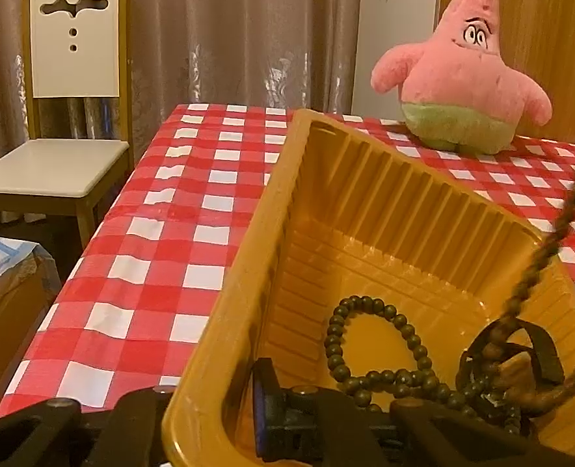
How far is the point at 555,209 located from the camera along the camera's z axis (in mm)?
494

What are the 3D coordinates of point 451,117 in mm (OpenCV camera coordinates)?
(203, -142, 562)

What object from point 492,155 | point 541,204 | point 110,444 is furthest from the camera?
point 492,155

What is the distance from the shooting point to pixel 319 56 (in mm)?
1466

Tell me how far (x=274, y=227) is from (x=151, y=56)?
144.8 cm

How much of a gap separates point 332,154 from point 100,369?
20.1cm

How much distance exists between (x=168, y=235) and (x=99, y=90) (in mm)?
1223

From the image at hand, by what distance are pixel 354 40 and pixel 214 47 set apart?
1.433 ft

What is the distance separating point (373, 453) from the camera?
0.073 m

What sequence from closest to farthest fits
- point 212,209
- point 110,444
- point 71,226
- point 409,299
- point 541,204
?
point 110,444, point 409,299, point 212,209, point 541,204, point 71,226

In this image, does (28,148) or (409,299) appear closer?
(409,299)

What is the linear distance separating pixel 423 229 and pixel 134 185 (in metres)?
0.274

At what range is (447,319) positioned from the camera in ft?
1.030

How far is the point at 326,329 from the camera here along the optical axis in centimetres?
25.7

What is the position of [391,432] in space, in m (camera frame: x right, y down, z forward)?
(0.020, 0.037, 0.085)

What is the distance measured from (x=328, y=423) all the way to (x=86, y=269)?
0.960 feet

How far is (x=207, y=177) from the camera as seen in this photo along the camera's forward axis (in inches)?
18.83

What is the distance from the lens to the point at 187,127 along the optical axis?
59.2 cm

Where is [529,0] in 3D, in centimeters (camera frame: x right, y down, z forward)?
(36.3, -34.0, 59.0)

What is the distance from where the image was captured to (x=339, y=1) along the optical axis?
4.421ft

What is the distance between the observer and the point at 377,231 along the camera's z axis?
0.338 m

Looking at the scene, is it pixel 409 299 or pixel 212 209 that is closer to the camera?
pixel 409 299
